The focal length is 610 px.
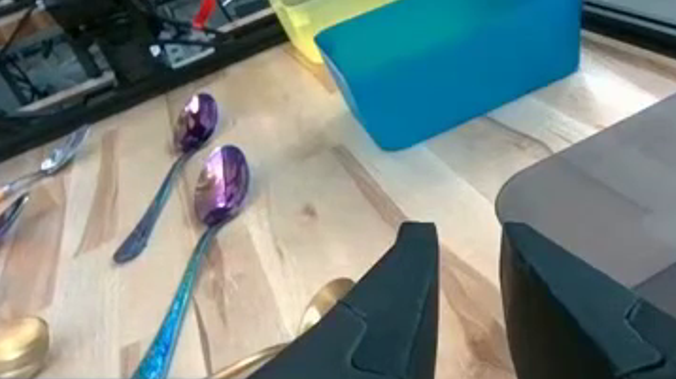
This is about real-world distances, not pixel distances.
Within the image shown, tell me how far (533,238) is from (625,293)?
2.3 cm

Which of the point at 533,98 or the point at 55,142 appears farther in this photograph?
the point at 55,142

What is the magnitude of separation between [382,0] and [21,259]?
1.213ft

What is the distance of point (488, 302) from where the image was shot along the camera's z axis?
0.272 metres

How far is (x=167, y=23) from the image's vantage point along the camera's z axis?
72.0 centimetres

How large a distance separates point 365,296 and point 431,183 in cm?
28.3

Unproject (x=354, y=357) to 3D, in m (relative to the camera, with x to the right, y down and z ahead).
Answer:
(0.002, 0.017, 0.063)

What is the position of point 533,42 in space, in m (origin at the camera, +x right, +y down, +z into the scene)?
(0.139, -0.105, 0.417)

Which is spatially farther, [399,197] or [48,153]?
[48,153]

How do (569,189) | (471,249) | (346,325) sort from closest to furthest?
(346,325) < (569,189) < (471,249)

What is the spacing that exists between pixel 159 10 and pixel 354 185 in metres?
0.445

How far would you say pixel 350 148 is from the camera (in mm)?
421

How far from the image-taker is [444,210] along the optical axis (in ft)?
1.090

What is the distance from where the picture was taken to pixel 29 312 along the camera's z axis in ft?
1.298

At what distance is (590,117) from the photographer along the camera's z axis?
1.147ft

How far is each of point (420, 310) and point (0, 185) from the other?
57.8 centimetres

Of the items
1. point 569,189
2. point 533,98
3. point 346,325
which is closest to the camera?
point 346,325

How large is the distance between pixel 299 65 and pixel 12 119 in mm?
316

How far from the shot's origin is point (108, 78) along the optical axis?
0.717m

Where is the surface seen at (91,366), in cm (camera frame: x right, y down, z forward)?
(-12.2, 8.9, 33.5)

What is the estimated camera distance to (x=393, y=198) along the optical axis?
356 millimetres

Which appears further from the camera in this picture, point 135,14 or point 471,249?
point 135,14

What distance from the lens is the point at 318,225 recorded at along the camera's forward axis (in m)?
0.362
